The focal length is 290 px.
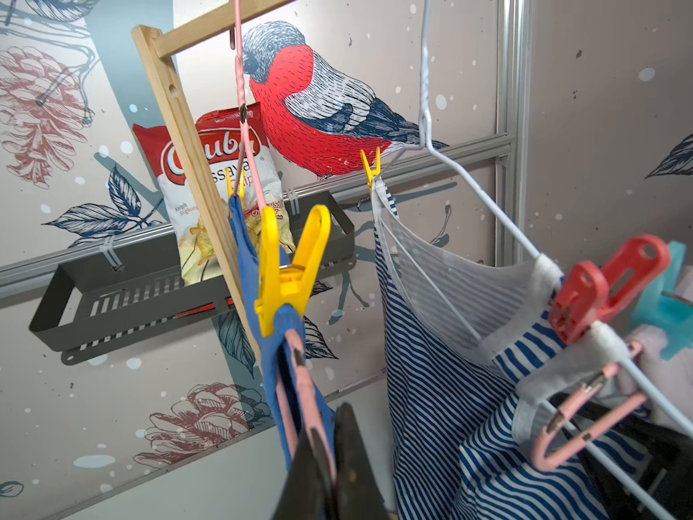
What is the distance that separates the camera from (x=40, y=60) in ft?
1.15

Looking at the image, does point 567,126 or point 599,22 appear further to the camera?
point 567,126

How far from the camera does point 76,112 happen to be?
1.248 ft

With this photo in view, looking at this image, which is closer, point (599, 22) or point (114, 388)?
point (599, 22)

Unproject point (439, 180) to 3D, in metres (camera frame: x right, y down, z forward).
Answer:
(0.194, -0.158, 0.632)

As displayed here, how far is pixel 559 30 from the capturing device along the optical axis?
49.2 cm

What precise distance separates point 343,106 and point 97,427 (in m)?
0.71

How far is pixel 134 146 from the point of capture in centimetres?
42.1

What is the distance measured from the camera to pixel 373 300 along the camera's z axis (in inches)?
26.92

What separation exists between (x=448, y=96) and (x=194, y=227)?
0.50 metres

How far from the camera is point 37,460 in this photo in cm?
48.8

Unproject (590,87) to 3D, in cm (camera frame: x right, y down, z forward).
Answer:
(37.6, -25.0, 48.0)

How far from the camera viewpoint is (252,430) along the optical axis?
61.9cm

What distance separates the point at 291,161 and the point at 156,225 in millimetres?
240

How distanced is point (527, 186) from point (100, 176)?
775 millimetres

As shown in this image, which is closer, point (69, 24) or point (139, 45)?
point (139, 45)

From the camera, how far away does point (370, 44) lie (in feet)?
1.61
